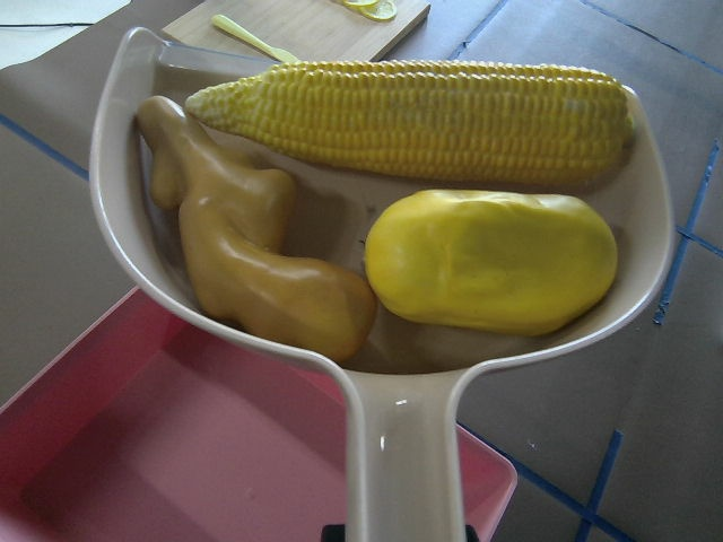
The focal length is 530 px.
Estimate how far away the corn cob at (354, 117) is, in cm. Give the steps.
Actual span ≈ 17.9 cm
Edges: (188, 112), (631, 126)
Span in the image = √((631 − 188)² + (126 − 112)²) = 443 px
Depth = focal length × actual span / span in the image = 530 × 17.9 / 443 = 21.4 cm
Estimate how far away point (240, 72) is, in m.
0.230
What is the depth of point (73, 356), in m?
0.387
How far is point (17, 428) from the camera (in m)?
0.371
